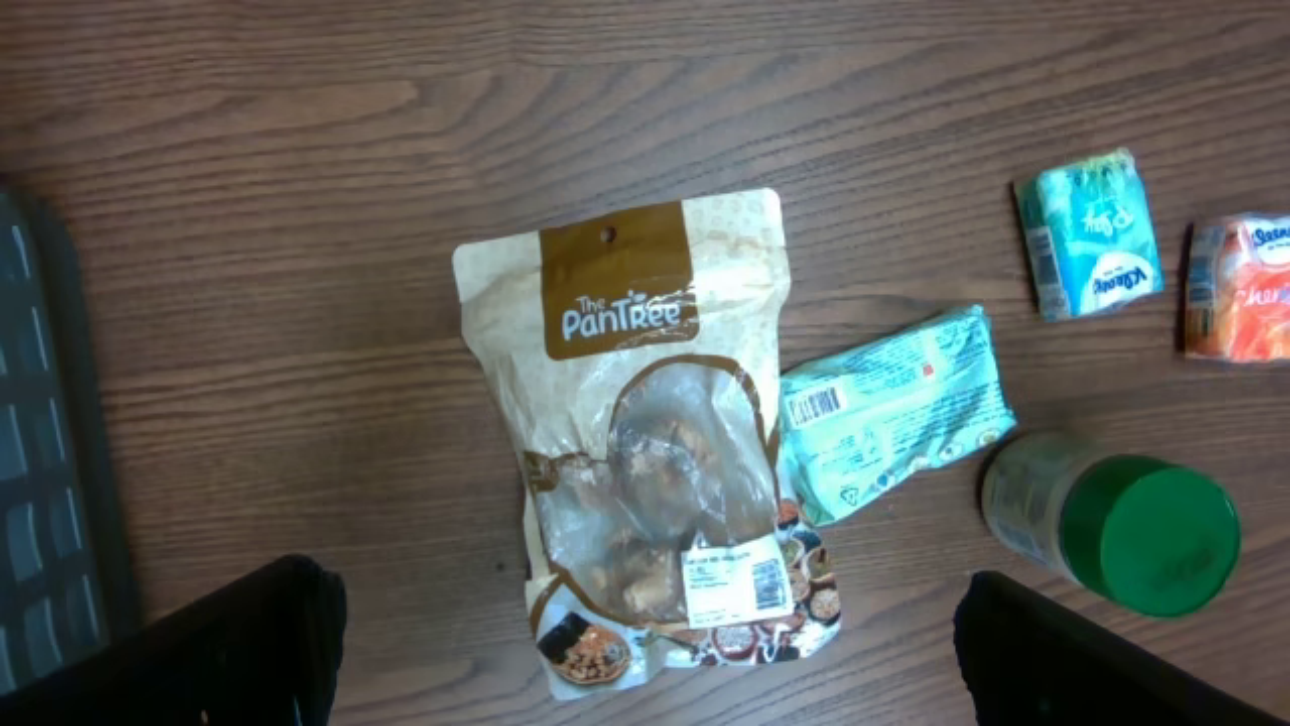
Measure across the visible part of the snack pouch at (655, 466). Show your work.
Physical size: about 21.3 cm
Edges: (611, 215), (691, 664)
Size in pixels = sqrt((691 - 611)^2 + (664 - 215)^2) = 456 px
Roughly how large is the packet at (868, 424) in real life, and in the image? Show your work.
Physical size: about 10.9 cm
Edges: (782, 456), (999, 378)
Size in pixels = sqrt((999 - 782)^2 + (456 - 378)^2) = 231 px
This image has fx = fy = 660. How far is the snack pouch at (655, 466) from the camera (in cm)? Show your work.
Distance = focal length * physical size / size in pixels = 660 * 21.3 / 456 = 30.8 cm
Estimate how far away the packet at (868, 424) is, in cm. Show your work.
Distance = focal length * physical size / size in pixels = 660 * 10.9 / 231 = 31.1 cm
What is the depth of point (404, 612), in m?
0.324
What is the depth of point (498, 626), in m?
0.330
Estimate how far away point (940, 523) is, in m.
0.353
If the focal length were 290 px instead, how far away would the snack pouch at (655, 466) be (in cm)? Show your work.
Distance = focal length * physical size / size in pixels = 290 * 21.3 / 456 = 13.5 cm
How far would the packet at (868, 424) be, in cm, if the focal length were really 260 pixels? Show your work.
Distance = focal length * physical size / size in pixels = 260 * 10.9 / 231 = 12.3 cm
